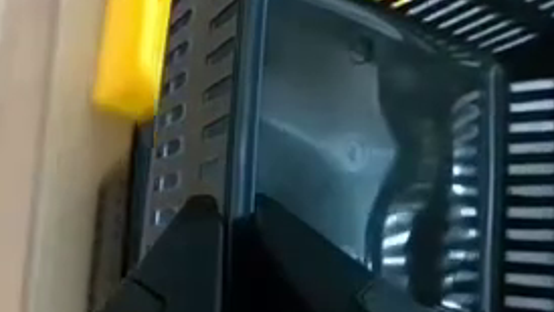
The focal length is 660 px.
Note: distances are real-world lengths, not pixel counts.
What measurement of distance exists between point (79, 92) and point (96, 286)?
0.271ft

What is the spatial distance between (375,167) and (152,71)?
0.087 metres

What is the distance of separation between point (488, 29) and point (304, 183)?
0.084m

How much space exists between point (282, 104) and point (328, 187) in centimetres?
2.7

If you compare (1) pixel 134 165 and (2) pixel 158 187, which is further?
(1) pixel 134 165

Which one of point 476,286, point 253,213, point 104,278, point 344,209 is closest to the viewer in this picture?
point 253,213

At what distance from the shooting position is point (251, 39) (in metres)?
0.108

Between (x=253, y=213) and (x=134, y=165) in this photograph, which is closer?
(x=253, y=213)

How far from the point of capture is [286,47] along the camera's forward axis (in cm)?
18.3

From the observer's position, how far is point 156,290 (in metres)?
0.073

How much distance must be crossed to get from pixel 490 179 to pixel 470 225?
0.060ft

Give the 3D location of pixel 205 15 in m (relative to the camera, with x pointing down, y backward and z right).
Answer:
(-0.027, -0.125, -0.014)

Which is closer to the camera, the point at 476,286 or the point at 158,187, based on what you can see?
the point at 158,187

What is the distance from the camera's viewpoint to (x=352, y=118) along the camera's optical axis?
0.641ft

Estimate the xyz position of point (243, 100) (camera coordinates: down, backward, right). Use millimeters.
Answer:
(-9, -104, -5)

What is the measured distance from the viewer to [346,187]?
7.53 inches

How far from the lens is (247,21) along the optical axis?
0.357 feet

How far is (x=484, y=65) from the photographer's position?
23.2 centimetres

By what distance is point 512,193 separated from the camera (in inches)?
8.96

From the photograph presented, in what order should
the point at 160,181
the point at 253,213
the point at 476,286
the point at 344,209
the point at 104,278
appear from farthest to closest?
the point at 104,278 > the point at 476,286 > the point at 344,209 > the point at 160,181 > the point at 253,213

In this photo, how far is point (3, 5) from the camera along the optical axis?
0.416 m

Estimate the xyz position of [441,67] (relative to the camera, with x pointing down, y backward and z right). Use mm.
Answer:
(-28, -221, 52)

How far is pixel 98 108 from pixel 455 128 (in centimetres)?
14.7
